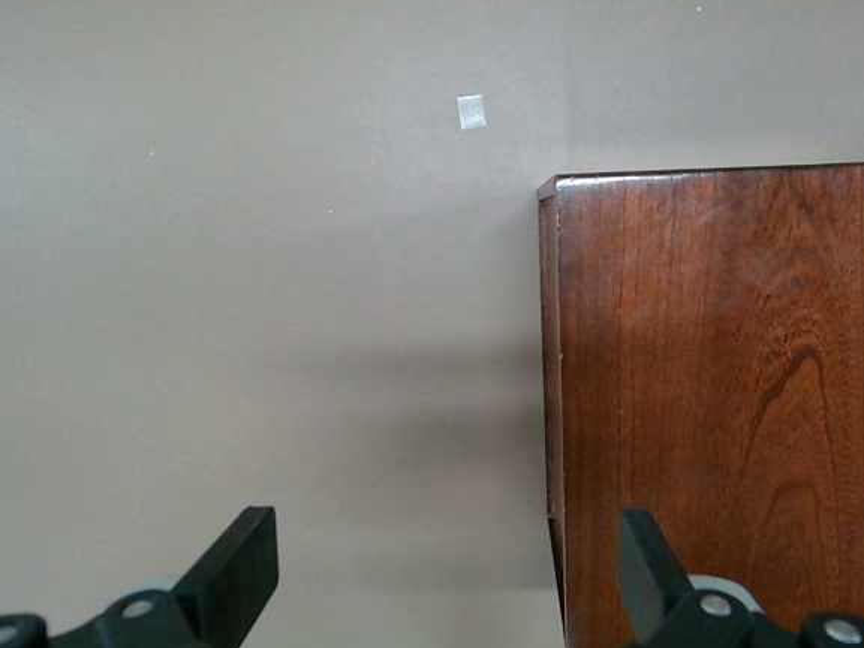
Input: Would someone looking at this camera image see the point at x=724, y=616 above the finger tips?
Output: No.
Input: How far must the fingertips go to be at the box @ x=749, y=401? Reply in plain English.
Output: Right now, the box @ x=749, y=401 is 27.1 cm from the gripper tips.
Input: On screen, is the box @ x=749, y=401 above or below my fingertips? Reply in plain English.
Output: In the 2D image, the box @ x=749, y=401 is above the fingertips.
